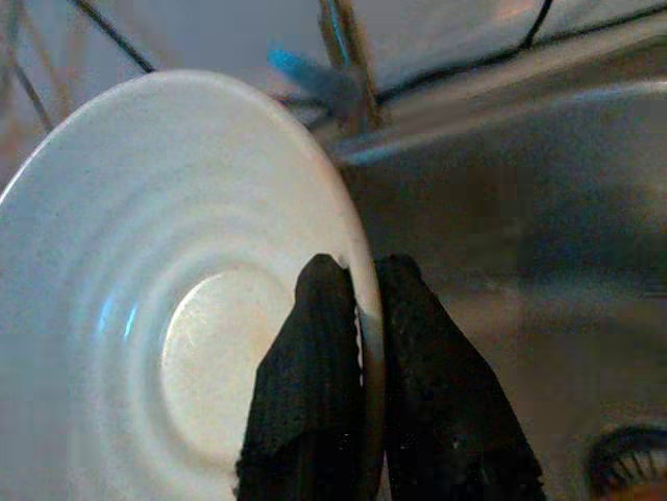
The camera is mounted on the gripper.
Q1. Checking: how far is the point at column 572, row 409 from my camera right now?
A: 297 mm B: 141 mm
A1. A

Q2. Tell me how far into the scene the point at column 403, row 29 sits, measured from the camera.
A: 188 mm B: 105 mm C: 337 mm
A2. C

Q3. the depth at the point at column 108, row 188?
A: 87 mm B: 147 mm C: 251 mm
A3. B

